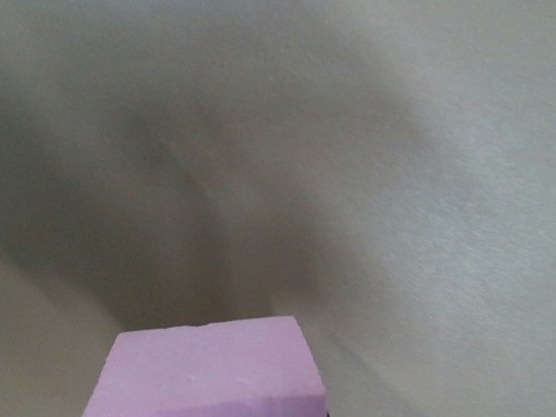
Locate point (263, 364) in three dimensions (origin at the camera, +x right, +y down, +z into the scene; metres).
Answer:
(-0.004, 0.041, 0.133)

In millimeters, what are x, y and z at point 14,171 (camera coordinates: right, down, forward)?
(-114, -16, 216)

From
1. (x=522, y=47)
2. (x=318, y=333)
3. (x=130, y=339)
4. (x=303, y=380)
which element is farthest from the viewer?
(x=318, y=333)

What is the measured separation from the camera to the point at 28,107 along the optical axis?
21.2cm

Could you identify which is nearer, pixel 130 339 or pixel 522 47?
pixel 130 339

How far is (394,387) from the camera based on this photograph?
0.21 m

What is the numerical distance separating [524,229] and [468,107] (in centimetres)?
5.1

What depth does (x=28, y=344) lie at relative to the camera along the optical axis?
0.23 meters

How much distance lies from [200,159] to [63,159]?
0.06 meters

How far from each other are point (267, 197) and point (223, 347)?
7.9 cm

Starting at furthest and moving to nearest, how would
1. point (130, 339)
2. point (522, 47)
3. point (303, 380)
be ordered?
point (522, 47)
point (130, 339)
point (303, 380)

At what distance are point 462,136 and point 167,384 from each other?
0.459ft

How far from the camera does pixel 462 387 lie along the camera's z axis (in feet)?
0.69

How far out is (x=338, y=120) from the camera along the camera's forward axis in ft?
0.66

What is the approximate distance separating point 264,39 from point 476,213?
105 mm

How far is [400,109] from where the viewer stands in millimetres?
199

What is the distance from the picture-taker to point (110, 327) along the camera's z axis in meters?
0.22

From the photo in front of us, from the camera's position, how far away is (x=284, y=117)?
0.20 meters

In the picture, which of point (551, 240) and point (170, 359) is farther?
point (551, 240)

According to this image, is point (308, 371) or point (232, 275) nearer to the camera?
point (308, 371)

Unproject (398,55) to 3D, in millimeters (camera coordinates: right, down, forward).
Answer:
(44, -56, 197)

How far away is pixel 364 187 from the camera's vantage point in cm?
20.4

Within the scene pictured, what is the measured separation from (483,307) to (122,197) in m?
0.15
